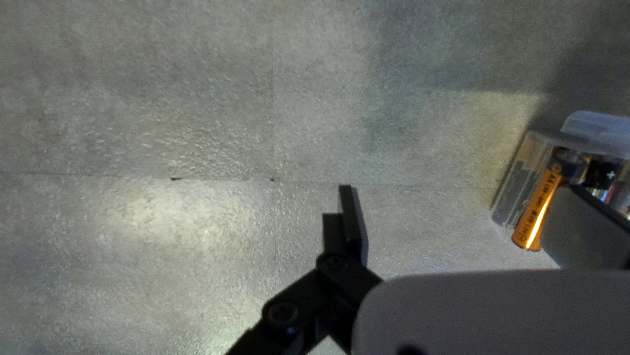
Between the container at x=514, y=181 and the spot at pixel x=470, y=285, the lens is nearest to the spot at pixel x=470, y=285.
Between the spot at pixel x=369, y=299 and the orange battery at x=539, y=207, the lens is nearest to the spot at pixel x=369, y=299.
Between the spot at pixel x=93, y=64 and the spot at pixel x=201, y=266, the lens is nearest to the spot at pixel x=93, y=64.
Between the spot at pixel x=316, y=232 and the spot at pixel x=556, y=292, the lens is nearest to the spot at pixel x=556, y=292.
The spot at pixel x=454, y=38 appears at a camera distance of 0.157m.
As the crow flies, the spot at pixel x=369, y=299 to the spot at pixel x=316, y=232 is 0.128m.
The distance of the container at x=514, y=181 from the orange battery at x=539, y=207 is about 0.018m.
